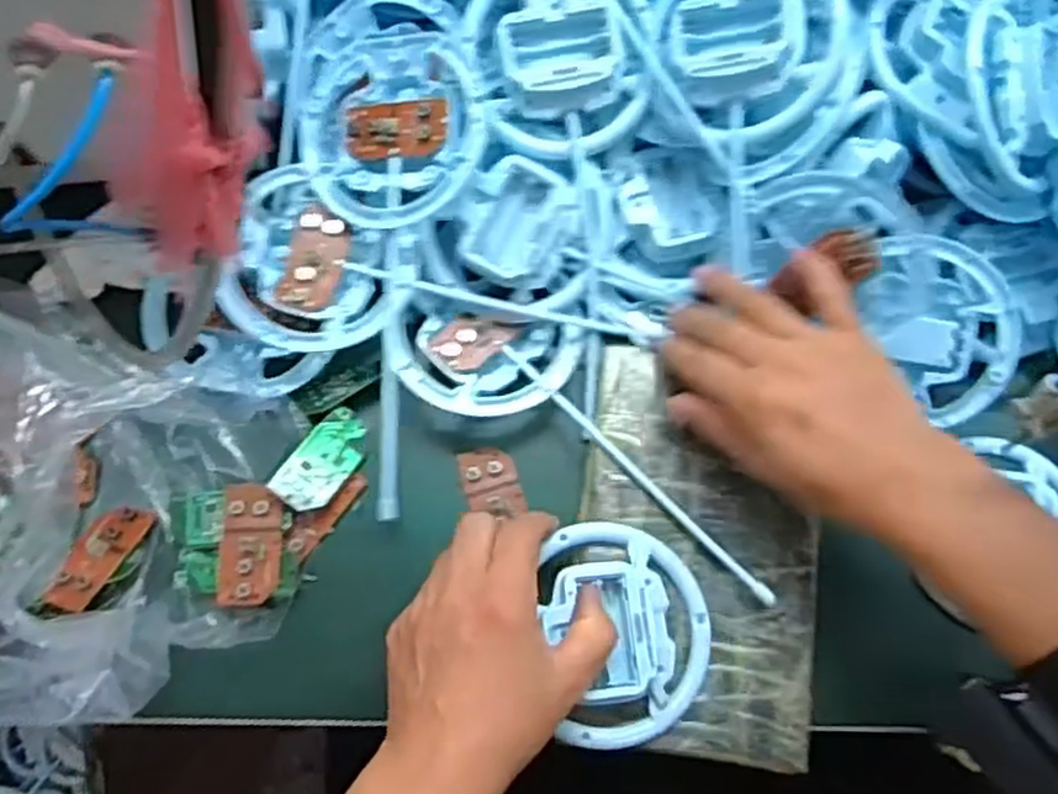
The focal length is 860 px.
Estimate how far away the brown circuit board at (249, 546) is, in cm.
44.0
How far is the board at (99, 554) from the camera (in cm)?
43.2
